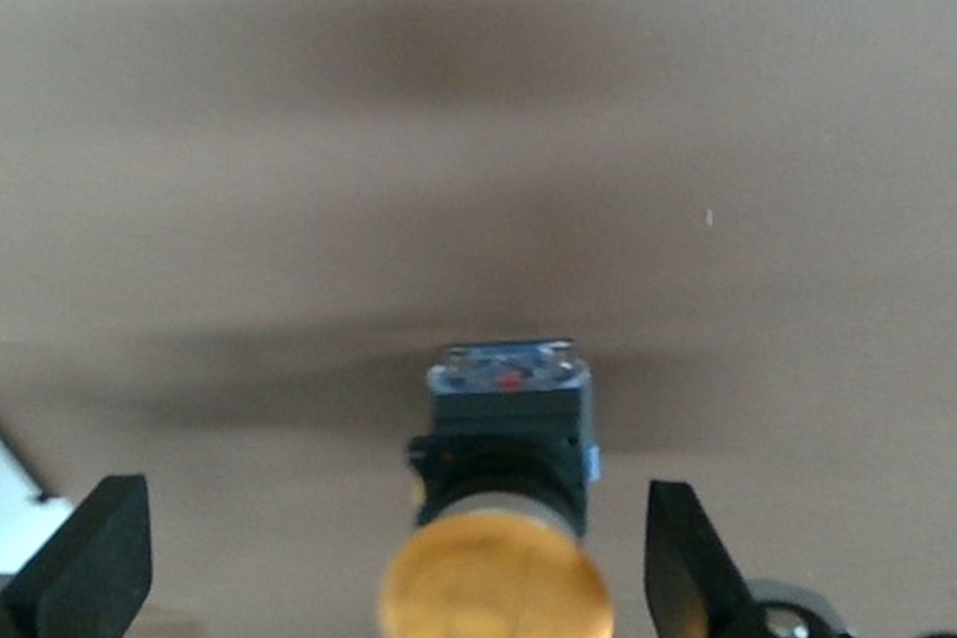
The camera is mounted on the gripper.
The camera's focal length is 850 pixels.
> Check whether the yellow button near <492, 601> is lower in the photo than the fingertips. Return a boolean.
True
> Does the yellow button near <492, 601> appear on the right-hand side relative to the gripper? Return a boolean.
True
